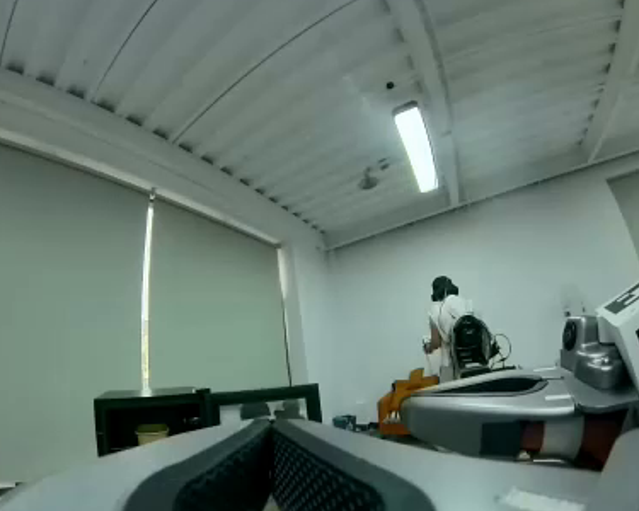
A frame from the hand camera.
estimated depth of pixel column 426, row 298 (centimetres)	333
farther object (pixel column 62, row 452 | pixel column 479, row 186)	pixel column 479, row 186
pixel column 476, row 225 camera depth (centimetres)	328
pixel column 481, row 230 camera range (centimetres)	323
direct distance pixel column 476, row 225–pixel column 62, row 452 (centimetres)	454
